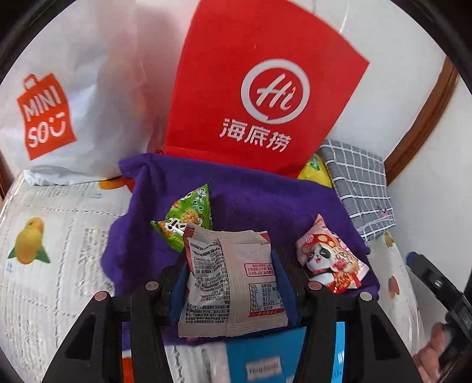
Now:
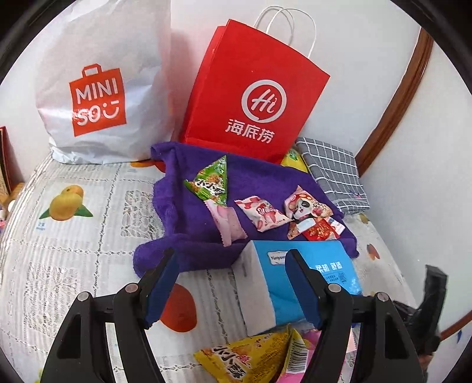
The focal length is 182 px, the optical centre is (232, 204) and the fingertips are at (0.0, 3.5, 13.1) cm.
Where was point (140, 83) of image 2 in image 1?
[81, 85]
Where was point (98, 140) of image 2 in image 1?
[54, 162]
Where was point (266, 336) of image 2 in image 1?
out of view
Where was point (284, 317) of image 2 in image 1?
out of view
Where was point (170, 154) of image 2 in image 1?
[140, 173]
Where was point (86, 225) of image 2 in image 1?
[45, 272]
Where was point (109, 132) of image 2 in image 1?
[60, 153]
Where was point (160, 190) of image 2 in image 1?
[115, 237]
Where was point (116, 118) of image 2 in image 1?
[64, 136]
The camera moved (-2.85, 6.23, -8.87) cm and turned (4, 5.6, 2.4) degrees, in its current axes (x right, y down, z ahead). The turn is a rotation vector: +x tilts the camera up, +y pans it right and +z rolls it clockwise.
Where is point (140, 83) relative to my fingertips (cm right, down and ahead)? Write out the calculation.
Same point in image 1: (81, 85)
Lens distortion: too large to triangulate
Estimated depth ~ 17.3 cm
Right of the camera ~ -11.9 cm
Down from the camera ~ -15.7 cm
Offset = (right, down, depth) - fingertips = (-11.9, -15.7, 17.3) - (0.0, 3.5, 13.1) = (-11.9, -19.2, 4.2) cm
Is that point where the fingertips would close? no
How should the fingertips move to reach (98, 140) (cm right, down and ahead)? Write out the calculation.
Same point in image 1: (54, 162)
Lens distortion: too large to triangulate
Estimated depth ~ 20.1 cm
Right of the camera ~ -19.8 cm
Down from the camera ~ -9.6 cm
Offset = (right, down, depth) - fingertips = (-19.8, -9.6, 20.1) - (0.0, 3.5, 13.1) = (-19.8, -13.1, 7.0) cm
Is that point where the fingertips would close? no
